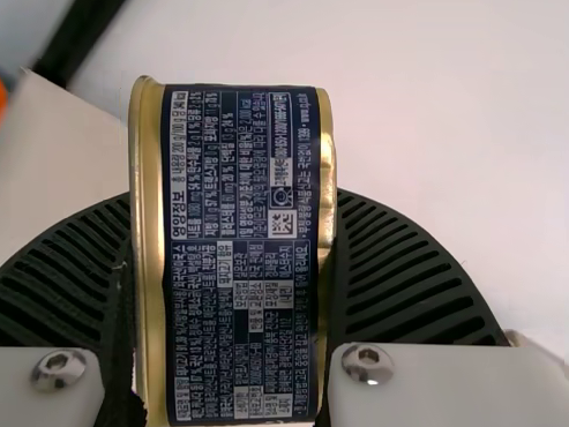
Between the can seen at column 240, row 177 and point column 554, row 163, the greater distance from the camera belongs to point column 554, row 163.
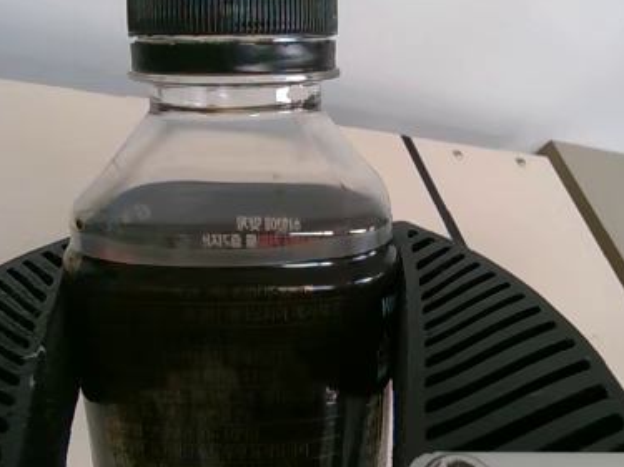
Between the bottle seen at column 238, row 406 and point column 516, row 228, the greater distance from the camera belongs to point column 516, row 228.
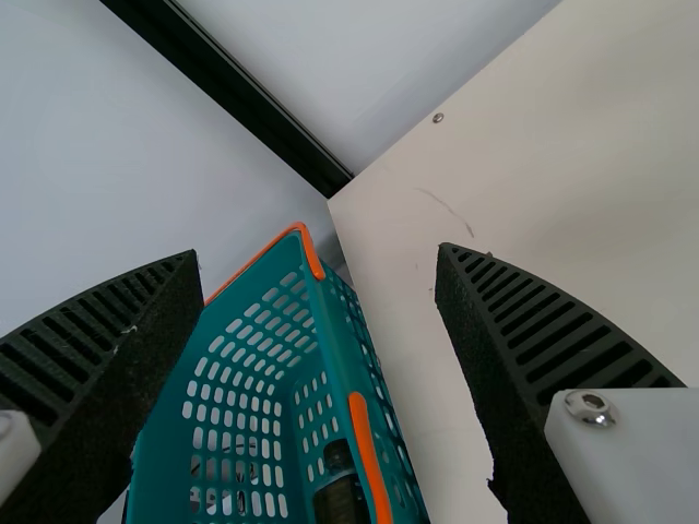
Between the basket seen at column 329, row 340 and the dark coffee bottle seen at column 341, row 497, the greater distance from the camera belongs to the dark coffee bottle.
